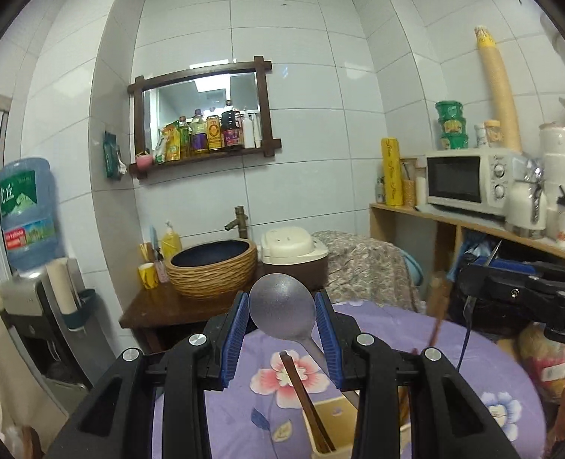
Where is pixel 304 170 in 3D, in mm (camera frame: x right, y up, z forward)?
(113, 308, 1176)

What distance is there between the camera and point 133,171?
36.98 inches

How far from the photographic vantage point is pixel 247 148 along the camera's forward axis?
1016 mm

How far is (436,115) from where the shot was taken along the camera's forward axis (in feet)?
2.863

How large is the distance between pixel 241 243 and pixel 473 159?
1.033 m

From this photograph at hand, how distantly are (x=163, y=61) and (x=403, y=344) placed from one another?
1.586m

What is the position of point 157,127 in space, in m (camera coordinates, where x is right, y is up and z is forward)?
(-0.641, 0.532, 0.978)

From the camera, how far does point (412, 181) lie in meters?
1.029

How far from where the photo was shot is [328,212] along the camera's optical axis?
1244 mm

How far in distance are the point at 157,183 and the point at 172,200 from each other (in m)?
0.126

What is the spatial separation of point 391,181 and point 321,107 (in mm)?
551

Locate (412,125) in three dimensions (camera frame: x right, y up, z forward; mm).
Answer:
(695, 568, 1006)

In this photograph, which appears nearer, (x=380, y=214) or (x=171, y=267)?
(x=171, y=267)

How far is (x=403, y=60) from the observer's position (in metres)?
0.882

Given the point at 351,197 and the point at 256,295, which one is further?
the point at 351,197

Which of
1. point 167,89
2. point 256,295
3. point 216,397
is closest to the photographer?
point 256,295

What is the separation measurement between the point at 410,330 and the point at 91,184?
109.6 centimetres

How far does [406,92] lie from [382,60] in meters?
0.307

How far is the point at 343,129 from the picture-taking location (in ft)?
3.862

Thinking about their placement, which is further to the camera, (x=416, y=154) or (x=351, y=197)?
(x=351, y=197)

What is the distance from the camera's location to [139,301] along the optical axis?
79.8 cm

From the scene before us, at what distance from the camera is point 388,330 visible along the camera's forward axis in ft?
1.581

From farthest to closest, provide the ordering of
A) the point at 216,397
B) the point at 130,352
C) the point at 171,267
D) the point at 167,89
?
1. the point at 167,89
2. the point at 171,267
3. the point at 216,397
4. the point at 130,352
